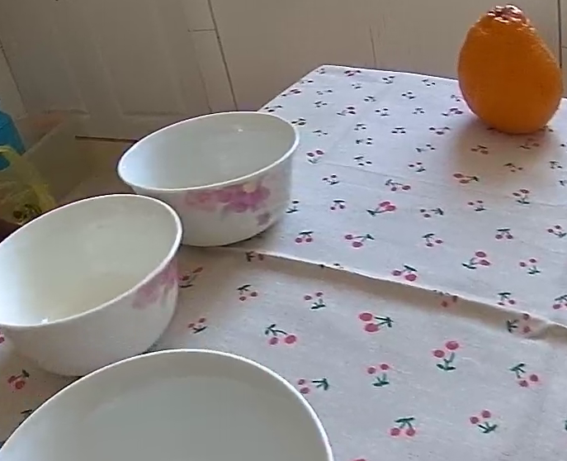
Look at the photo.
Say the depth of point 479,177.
The camera is 15.7 in from point 479,177.
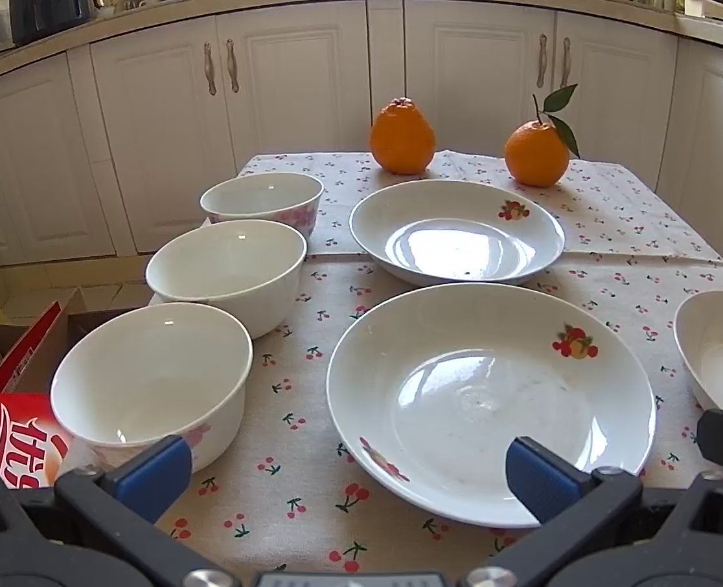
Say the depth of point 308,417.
The camera is 10.5 in from point 308,417.
